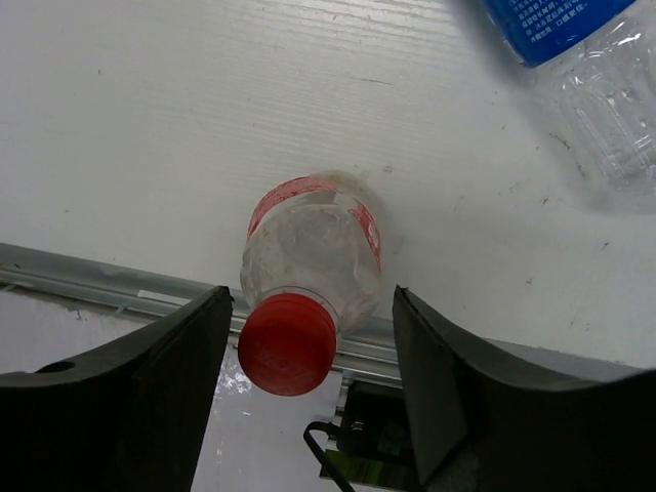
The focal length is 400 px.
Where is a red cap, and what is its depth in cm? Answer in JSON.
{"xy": [288, 340], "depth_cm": 11.9}
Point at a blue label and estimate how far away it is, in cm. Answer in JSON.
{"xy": [540, 28], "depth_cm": 17.2}
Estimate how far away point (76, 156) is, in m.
0.268
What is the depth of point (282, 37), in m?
0.229
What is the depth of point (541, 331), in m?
0.283
